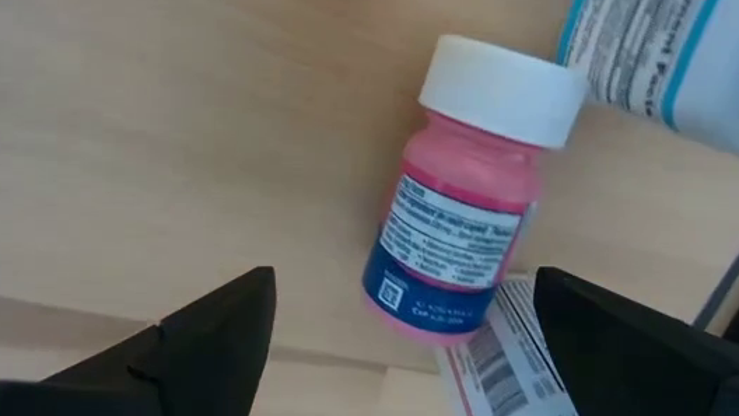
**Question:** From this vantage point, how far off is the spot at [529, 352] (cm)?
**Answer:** Maybe 12.8 centimetres.

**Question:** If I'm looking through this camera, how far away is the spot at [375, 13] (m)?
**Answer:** Maybe 0.126 metres.

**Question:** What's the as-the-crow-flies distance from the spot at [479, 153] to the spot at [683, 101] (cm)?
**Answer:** My estimate is 4.2 centimetres.

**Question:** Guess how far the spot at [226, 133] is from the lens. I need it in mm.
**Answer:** That's 136 millimetres.

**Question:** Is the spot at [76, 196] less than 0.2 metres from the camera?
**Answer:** yes

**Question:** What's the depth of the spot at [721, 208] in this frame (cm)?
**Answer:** 15.7 centimetres, roughly.

